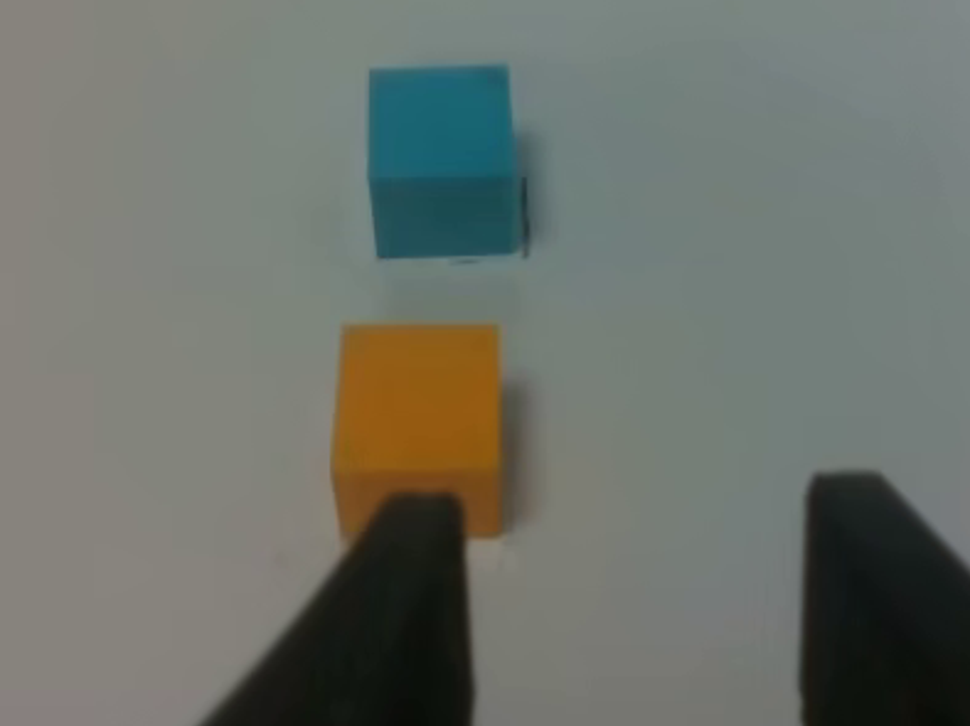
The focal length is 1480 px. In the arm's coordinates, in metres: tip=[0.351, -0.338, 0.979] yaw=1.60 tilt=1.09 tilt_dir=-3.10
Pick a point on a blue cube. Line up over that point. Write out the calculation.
Blue cube: at (444, 156)
Going straight down, the gripper lands: below the picture
Gap right in the picture ≈ -0.041 m
Gap up in the picture ≈ 0.212 m
Picture right, in the arm's axes = (cos(yaw), sin(yaw)) = (cos(1.60), sin(1.60)) = (-0.029, 1.000)
Picture up, in the arm's axes = (-sin(yaw), cos(yaw)) = (-1.000, -0.029)
Move = gap right · picture right + gap up · picture up = -0.041 · (-0.029, 1.000) + 0.212 · (-1.000, -0.029) = (-0.211, -0.047) m
Goal = tip + move = (0.351, -0.338) + (-0.211, -0.047) = (0.140, -0.385) m
Length of the move = √((-0.211)² + (-0.047)²) = 0.216 m
Lined up already (within 0.02 m)? 0.216 ≥ 0.02, so no
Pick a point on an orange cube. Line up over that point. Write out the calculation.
Orange cube: at (422, 424)
Going straight down, the gripper lands: below the picture
Gap right in the picture ≈ -0.043 m
Gap up in the picture ≈ 0.131 m
Picture right, in the arm's axes = (cos(yaw), sin(yaw)) = (cos(1.60), sin(1.60)) = (-0.029, 1.000)
Picture up, in the arm's axes = (-sin(yaw), cos(yaw)) = (-1.000, -0.029)
Move = gap right · picture right + gap up · picture up = -0.043 · (-0.029, 1.000) + 0.131 · (-1.000, -0.029) = (-0.130, -0.047) m
Goal = tip + move = (0.351, -0.338) + (-0.130, -0.047) = (0.221, -0.385) m
Length of the move = √((-0.130)² + (-0.047)²) = 0.138 m
Lined up already (within 0.02 m)? 0.138 ≥ 0.02, so no
